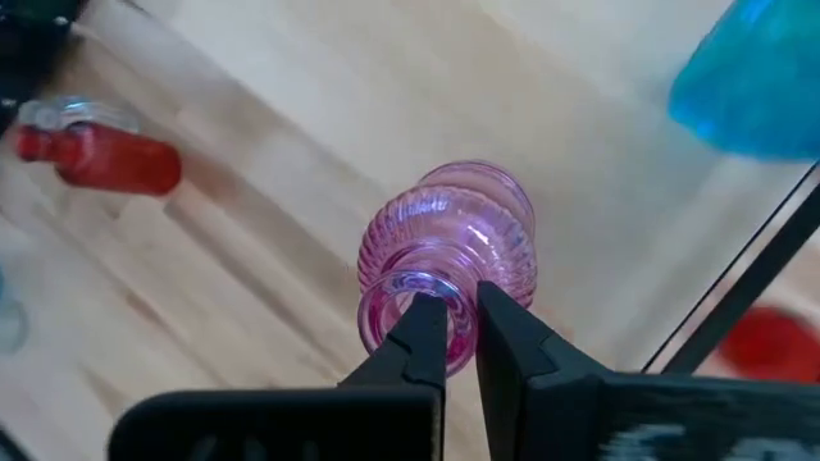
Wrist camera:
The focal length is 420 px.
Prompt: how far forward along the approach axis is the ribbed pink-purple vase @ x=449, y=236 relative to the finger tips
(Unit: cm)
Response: 1.5

